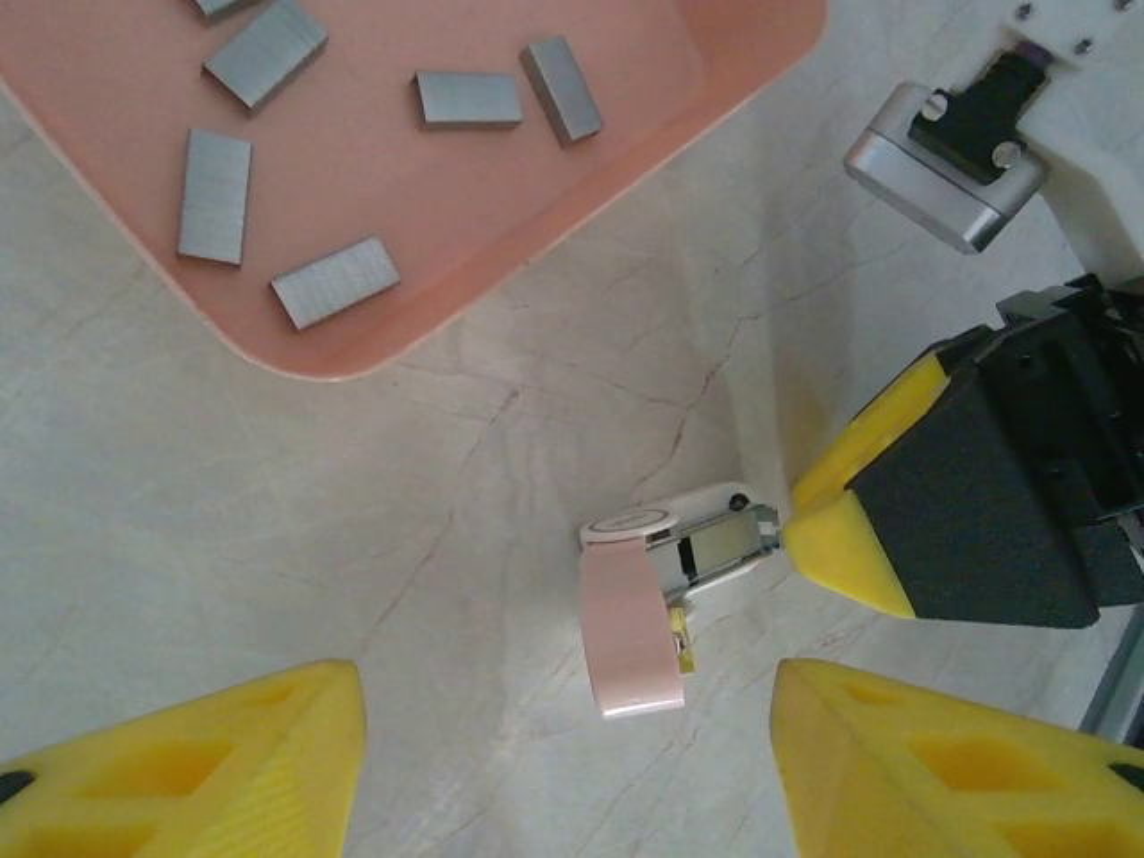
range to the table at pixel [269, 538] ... 0.156 m.
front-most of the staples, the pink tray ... The staples.
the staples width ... 0.012 m.
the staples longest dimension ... 0.026 m.
